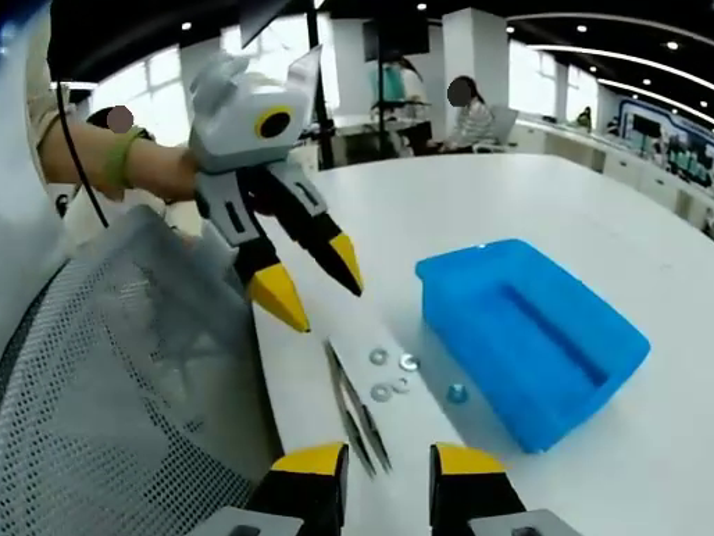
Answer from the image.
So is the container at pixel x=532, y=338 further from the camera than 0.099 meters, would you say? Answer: Yes.
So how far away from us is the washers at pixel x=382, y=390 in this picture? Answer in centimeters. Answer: 19.5
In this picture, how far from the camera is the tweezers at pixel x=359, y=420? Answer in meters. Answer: 0.176
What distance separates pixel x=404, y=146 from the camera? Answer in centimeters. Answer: 228.9
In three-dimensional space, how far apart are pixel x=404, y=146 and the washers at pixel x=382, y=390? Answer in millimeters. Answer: 2400
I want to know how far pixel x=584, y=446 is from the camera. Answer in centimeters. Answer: 12.5
